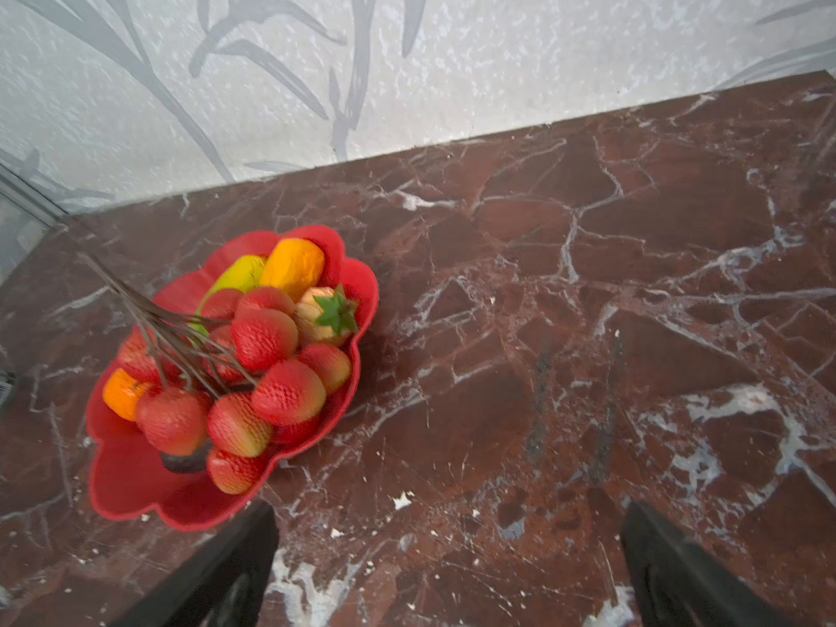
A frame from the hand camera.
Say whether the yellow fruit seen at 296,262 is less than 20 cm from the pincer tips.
nope
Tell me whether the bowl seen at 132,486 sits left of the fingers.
yep
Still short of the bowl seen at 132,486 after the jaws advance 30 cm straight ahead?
nope
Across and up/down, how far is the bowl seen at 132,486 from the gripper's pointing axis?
left: 23.2 cm; down: 13.9 cm
